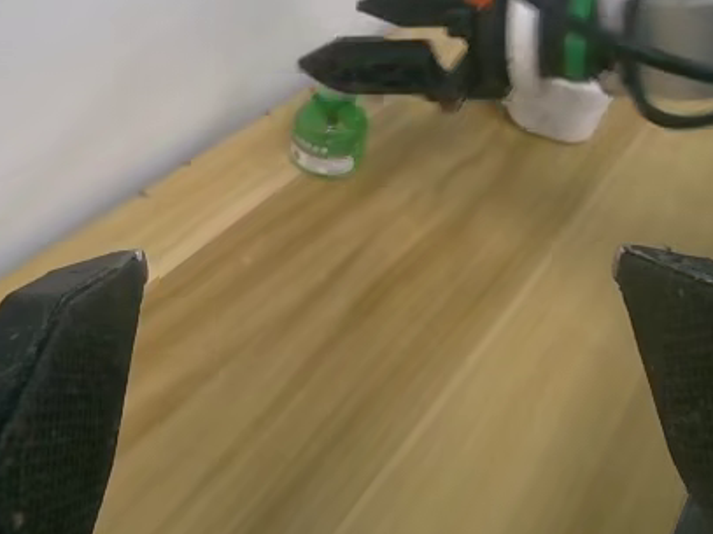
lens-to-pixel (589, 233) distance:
15.1 inches
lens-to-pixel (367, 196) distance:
15.5 inches
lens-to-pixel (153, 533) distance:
10.4 inches
